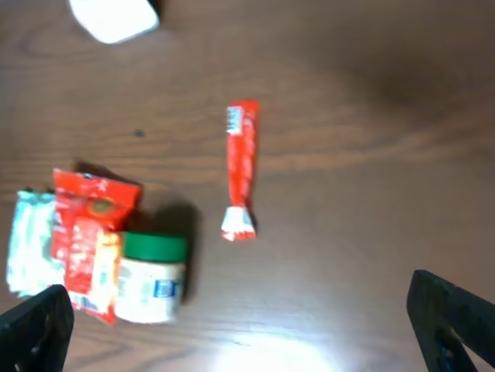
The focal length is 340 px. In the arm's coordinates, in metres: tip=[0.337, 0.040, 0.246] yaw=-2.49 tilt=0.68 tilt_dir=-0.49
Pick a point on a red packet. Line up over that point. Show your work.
Red packet: at (237, 227)
Spot straight below the gripper: (312, 265)
Gap right in the image ≈ -0.076 m
Gap up in the image ≈ 0.038 m
Image right, in the arm's axes = (cos(yaw), sin(yaw)) = (cos(-2.49), sin(-2.49)) = (-0.795, -0.606)
Image up, in the arm's axes = (-sin(yaw), cos(yaw)) = (0.606, -0.795)
Move = gap right × image right + gap up × image up = -0.076 × (-0.795, -0.606) + 0.038 × (0.606, -0.795) = (0.083, 0.016) m
Goal = tip + move = (0.337, 0.040) + (0.083, 0.016) = (0.420, 0.056) m
Distance to move = √(0.083² + 0.016²) = 0.085 m
Lined up already (within 0.02 m)? 0.085 ≥ 0.02, so no
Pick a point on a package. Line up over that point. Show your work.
Package: at (35, 272)
Spot straight below the gripper: (312, 265)
Gap right in the image ≈ -0.328 m
Gap up in the image ≈ -0.016 m
Image right, in the arm's axes = (cos(yaw), sin(yaw)) = (cos(-2.49), sin(-2.49)) = (-0.795, -0.606)
Image up, in the arm's axes = (-sin(yaw), cos(yaw)) = (0.606, -0.795)
Move = gap right × image right + gap up × image up = -0.328 × (-0.795, -0.606) + (-0.016) × (0.606, -0.795) = (0.251, 0.211) m
Goal = tip + move = (0.337, 0.040) + (0.251, 0.211) = (0.588, 0.251) m
Distance to move = √(0.251² + 0.211²) = 0.328 m
Lined up already (within 0.02 m)? 0.328 ≥ 0.02, so no
